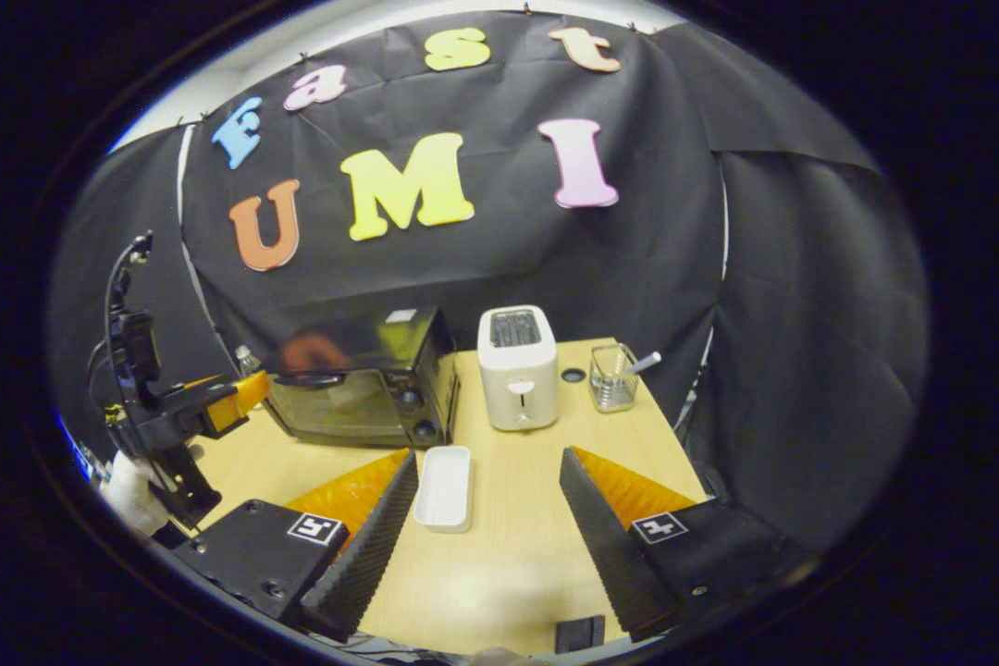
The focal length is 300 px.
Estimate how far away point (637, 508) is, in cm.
7.9
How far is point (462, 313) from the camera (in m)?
0.830
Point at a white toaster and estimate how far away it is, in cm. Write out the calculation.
Position in the image: (514, 348)
Edge pixels: (481, 372), (555, 363)
Span in the image = sqrt((555 - 481)^2 + (372 - 363)^2) = 75 px
Real span: about 11.2 cm
Depth = focal length * real span / span in the image = 300 * 11.2 / 75 = 44.8 cm
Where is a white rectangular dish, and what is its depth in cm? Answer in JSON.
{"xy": [444, 487], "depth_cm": 39.8}
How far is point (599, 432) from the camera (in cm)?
45.4
